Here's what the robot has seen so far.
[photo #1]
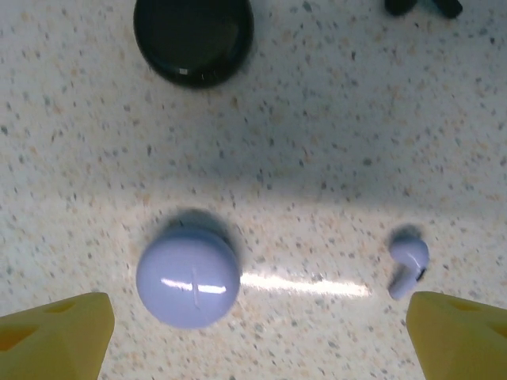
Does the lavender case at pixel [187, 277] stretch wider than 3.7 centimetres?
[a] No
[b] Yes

[b] Yes

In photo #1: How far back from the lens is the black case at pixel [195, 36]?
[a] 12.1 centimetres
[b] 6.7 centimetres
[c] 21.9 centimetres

[a] 12.1 centimetres

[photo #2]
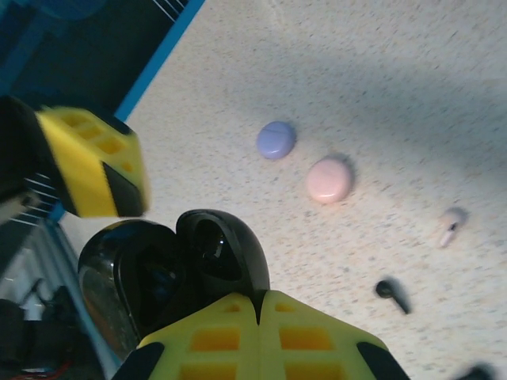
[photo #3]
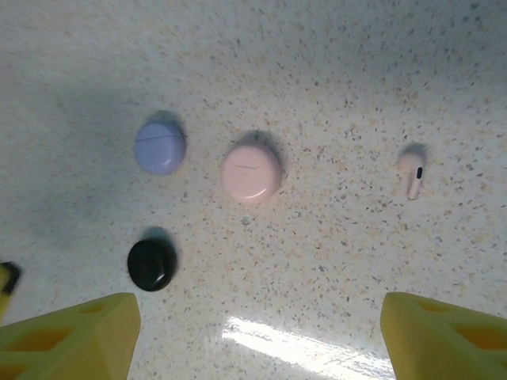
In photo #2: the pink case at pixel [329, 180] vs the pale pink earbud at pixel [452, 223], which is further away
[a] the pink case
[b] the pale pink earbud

[a] the pink case

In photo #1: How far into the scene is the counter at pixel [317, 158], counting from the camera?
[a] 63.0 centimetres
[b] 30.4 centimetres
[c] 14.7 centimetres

[c] 14.7 centimetres

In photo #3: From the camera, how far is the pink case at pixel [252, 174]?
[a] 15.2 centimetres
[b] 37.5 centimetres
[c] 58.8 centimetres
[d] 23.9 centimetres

[d] 23.9 centimetres

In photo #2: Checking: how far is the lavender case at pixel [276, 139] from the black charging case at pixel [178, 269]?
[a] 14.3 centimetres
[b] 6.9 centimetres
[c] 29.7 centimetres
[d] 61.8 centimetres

[c] 29.7 centimetres

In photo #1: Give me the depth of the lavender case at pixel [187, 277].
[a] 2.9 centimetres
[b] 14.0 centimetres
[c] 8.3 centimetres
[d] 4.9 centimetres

[b] 14.0 centimetres

